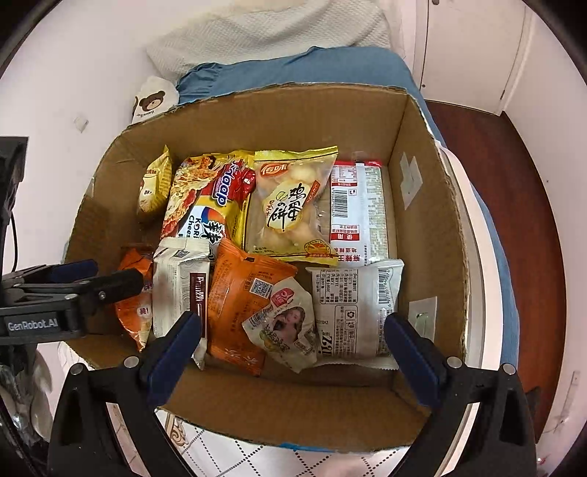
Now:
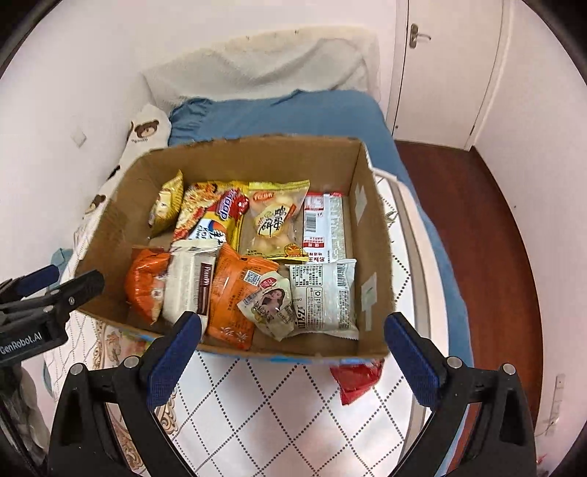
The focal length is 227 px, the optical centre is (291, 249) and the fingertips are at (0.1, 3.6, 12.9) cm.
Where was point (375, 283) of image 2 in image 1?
[434, 306]
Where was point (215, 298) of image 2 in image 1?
[213, 316]
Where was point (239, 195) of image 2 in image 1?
[243, 168]
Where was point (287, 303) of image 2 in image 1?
[308, 328]
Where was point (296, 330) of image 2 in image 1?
[320, 361]
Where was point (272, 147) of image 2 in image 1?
[285, 102]
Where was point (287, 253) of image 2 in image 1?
[308, 251]
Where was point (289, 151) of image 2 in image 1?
[308, 106]
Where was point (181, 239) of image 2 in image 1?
[170, 236]
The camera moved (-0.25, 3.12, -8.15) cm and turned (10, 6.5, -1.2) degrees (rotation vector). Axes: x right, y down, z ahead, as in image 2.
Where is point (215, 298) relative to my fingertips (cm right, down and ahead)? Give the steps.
Match in image 1: (213, 316)
Lens distortion: small
With the camera's turn undone = (213, 316) rotated by (-10, -6.5, 1.2) degrees = (174, 364)
Disparity in y = 364 − 298 = 66 px
Pixels from centre = 364 − 249 = 115 px
Depth = (focal length × move down − pixels from centre × move ahead) / disparity = (227 × 3.12 − 115 × (-8.15)) / 66 = (708.24 − (-937.25)) / 66 = 1645.49 / 66 = 24.9 cm
Right of the camera ≈ -8.9 cm
Down from the camera ≈ 5.8 cm
Offset = (right, down, depth) − fingertips = (-8.9, 5.8, 24.9) − (0.1, 3.6, 12.9) = (-9.0, 2.2, 12.0) cm
Is that point where the fingertips would close? no
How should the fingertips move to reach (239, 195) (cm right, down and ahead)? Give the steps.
Match in image 1: (243, 168)
Lens distortion: small
With the camera's turn undone = (243, 168) rotated by (-10, -6.5, 1.2) degrees = (219, 208)
Disparity in x = 219 − 239 = -20 px
Pixels from centre = 219 − 291 = -72 px
Depth = (focal length × move right − pixels from centre × move ahead) / disparity = (227 × (-0.25) − (-72) × (-8.15)) / (-20) = (-56.75 − 586.8) / (-20) = -643.55 / (-20) = 32.2 cm
Right of the camera ≈ -7.7 cm
Down from the camera ≈ -7.9 cm
Offset = (right, down, depth) − fingertips = (-7.7, -7.9, 32.2) − (0.1, 3.6, 12.9) = (-7.8, -11.5, 19.3) cm
Is that point where the fingertips would close? no
